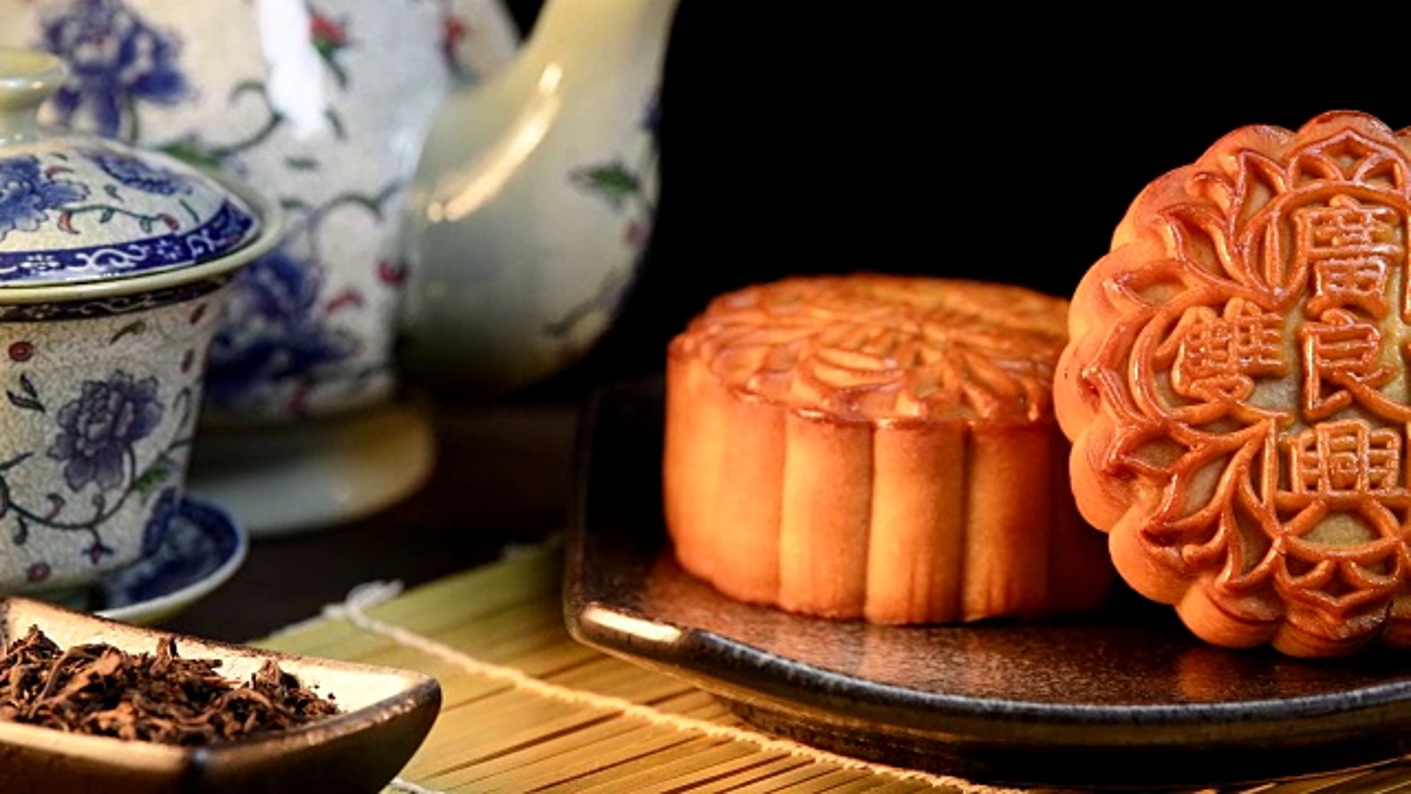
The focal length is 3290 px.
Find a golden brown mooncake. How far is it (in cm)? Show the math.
Position in the image: (878, 451)
Edge pixels: (666, 398), (1103, 534)
Size in pixels = √((1103 - 666)² + (534 - 398)²) = 458 px
Actual size ≈ 8.0 cm
Distance = focal length · actual size / size in pixels = 3290 · 8.0 / 458 = 57.5 cm
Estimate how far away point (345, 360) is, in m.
0.644
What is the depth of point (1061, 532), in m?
0.574
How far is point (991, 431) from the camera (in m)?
0.567
